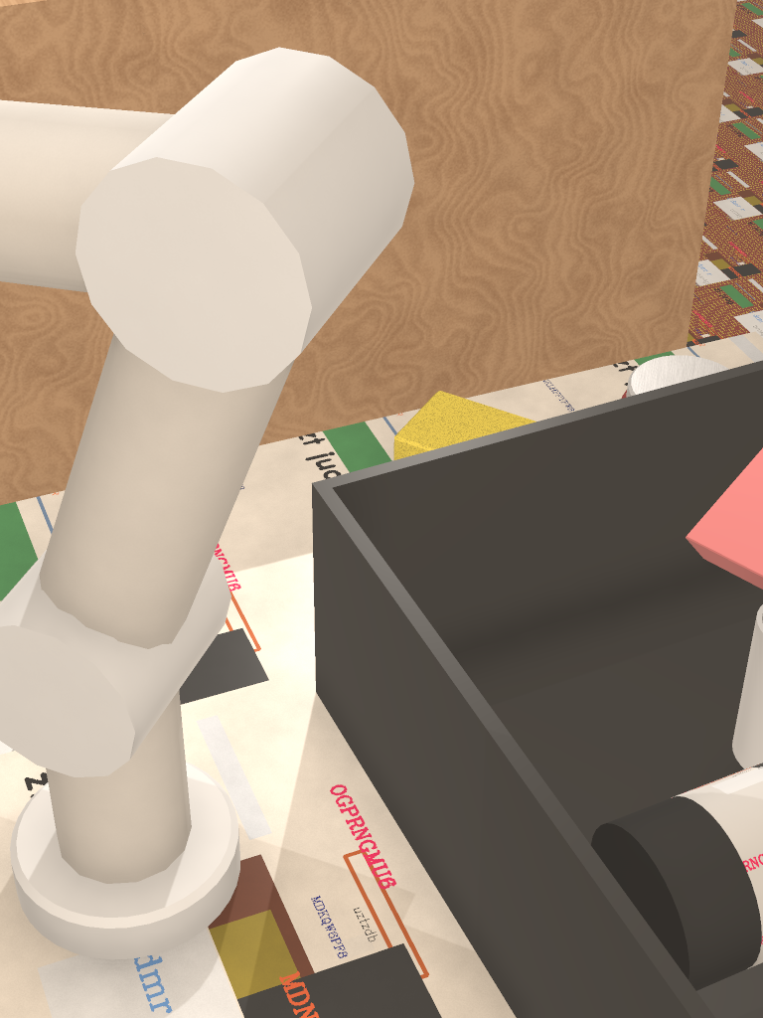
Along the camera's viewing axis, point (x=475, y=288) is 142.2 cm out.
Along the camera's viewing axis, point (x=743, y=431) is 109.2 cm out.
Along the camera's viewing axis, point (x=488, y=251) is 140.3 cm out.
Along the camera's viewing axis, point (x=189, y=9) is 117.5 cm out.
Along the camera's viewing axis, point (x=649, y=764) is 102.0 cm out.
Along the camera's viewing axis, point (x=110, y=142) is 64.0 cm out.
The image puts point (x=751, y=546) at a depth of 96.4 cm.
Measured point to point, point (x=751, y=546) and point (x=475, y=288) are 52.2 cm apart.
